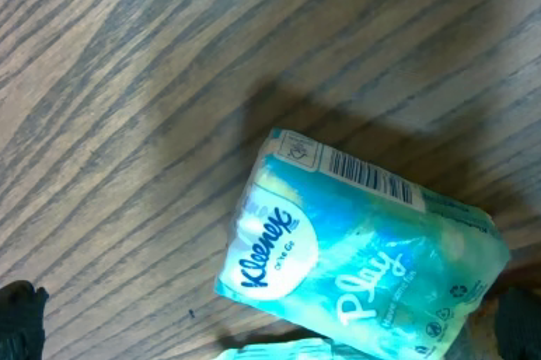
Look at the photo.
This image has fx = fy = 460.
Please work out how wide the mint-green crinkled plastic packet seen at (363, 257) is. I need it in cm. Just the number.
7.3

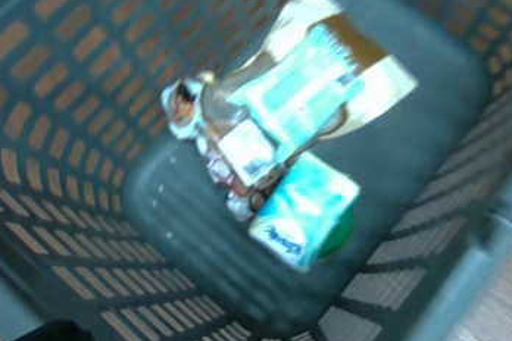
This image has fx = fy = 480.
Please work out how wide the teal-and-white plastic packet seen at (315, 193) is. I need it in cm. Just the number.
5.0

